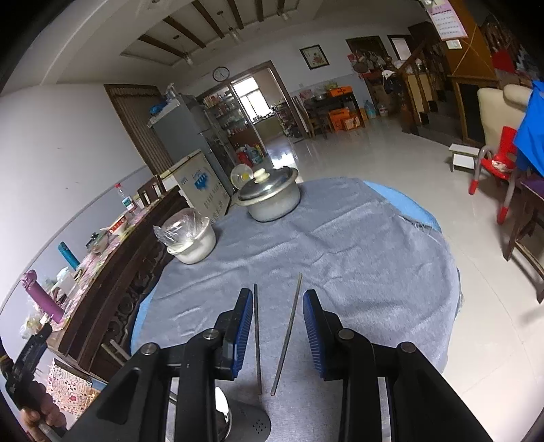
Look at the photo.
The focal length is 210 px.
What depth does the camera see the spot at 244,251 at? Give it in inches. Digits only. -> 23.1
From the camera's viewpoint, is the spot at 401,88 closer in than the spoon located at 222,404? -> no
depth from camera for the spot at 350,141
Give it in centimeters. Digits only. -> 291.9
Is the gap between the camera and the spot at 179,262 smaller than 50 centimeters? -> no
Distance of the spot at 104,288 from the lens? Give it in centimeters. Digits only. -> 47.4
